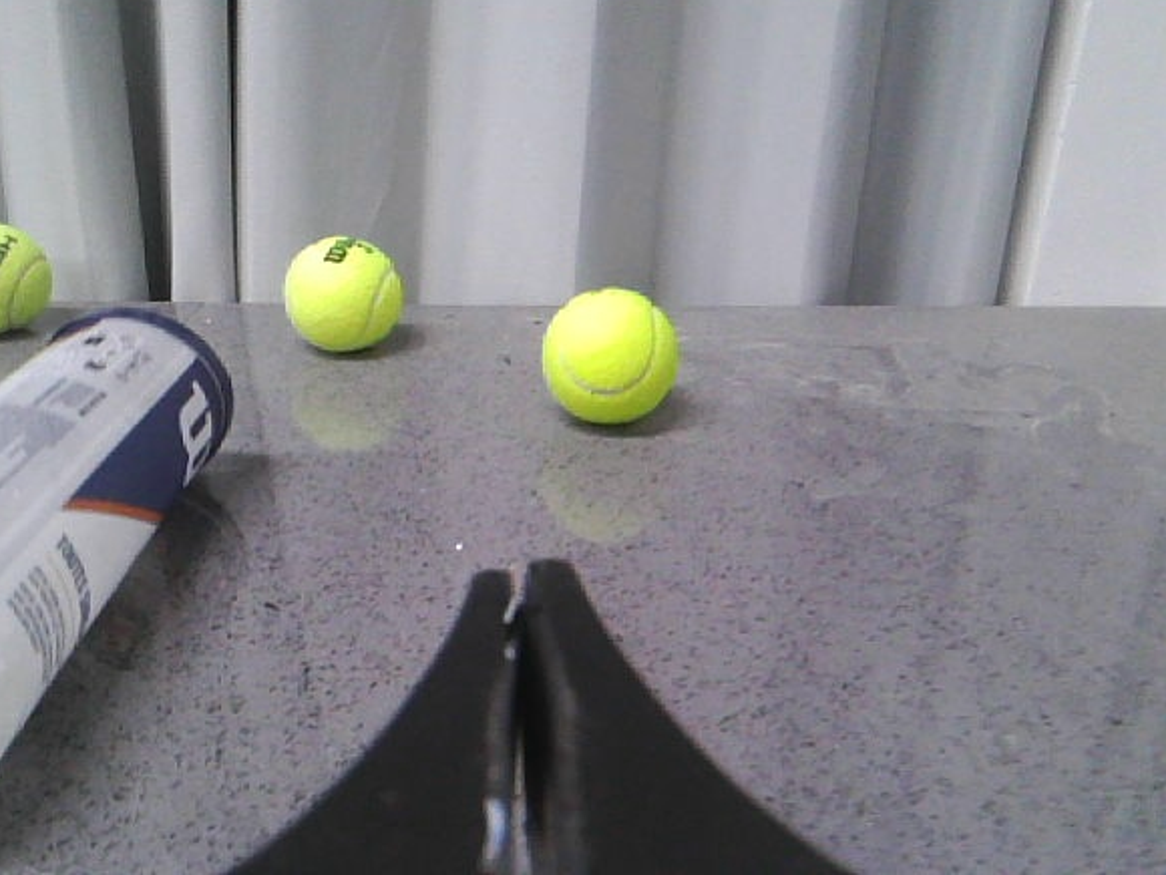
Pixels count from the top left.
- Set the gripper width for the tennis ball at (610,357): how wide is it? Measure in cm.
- 6.3 centimetres.
